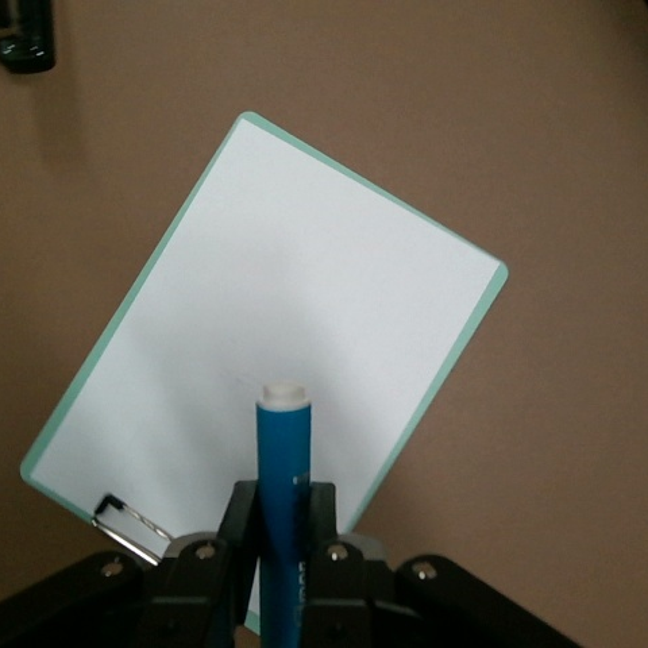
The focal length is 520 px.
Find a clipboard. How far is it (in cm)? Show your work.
Pixel: (290, 309)
Endpoints: (147, 558), (378, 188)
Span in the image = sqrt((378 - 147)^2 + (558 - 188)^2) = 436 px
Real span ≈ 30.4 cm
Depth = focal length * real span / span in the image = 520 * 30.4 / 436 = 36.3 cm
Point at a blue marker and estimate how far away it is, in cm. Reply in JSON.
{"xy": [288, 473], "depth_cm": 14.4}
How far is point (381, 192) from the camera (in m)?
0.368
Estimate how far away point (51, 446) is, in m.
0.370
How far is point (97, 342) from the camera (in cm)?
37.2
